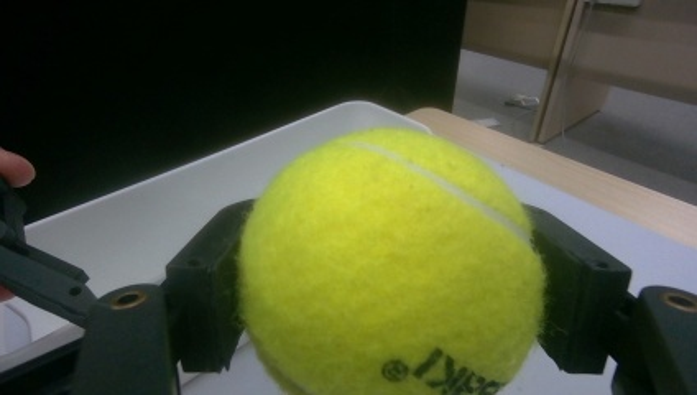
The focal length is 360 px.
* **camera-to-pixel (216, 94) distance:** 111.5 centimetres.
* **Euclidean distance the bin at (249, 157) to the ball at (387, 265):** 23.5 centimetres.
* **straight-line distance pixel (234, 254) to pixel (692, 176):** 195.4 centimetres.
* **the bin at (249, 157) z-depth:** 27.4 centimetres.
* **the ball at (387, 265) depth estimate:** 5.8 centimetres.
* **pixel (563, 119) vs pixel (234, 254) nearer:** Pixel (234, 254).
